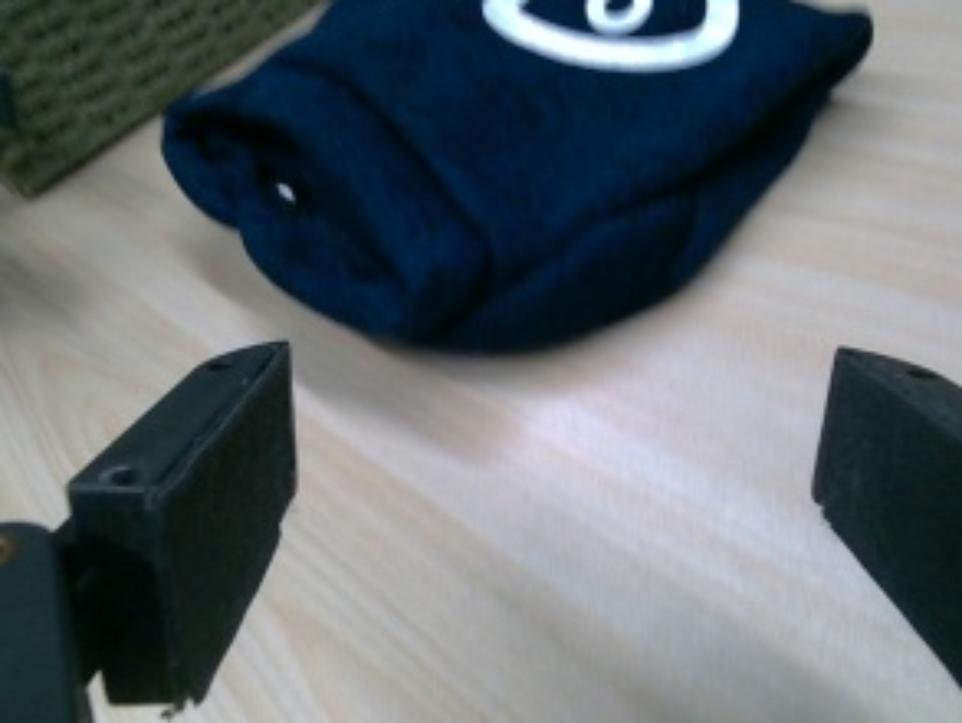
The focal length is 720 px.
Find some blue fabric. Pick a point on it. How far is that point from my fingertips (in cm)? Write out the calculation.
Where the fingertips would meet: at (541, 370), depth ~ 11.2 cm
Blue fabric: at (523, 185), depth ~ 18.6 cm
Ahead = object depth - fingertip depth = 18.6 - 11.2 = 7.4 cm
Right of the fingertips ~ 0.1 cm
Down from the fingertips ~ -4.4 cm
Straight-line distance = sqrt(ahead**2 + right**2 + down**2) = sqrt(7.4**2 + 0.1**2 + (-4.4)**2) = 8.6 cm
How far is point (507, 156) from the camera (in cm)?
19.1
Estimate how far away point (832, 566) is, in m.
0.131
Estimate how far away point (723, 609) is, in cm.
13.2
